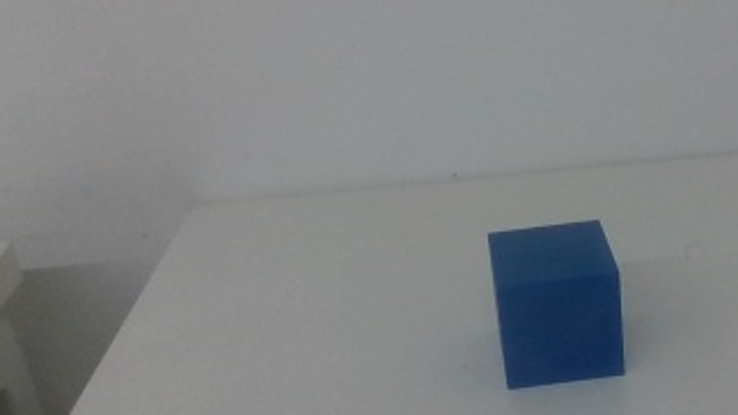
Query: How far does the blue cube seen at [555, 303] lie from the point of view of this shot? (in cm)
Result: I'd estimate 41.1 centimeters.
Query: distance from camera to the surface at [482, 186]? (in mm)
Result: 633 millimeters, roughly.
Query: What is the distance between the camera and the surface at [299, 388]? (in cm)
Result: Around 46.8 centimeters.
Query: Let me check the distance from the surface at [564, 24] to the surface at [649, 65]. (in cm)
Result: ~5.7 centimeters
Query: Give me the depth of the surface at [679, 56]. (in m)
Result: It's about 0.599 meters away.
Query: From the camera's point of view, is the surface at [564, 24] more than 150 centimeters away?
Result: Nope.
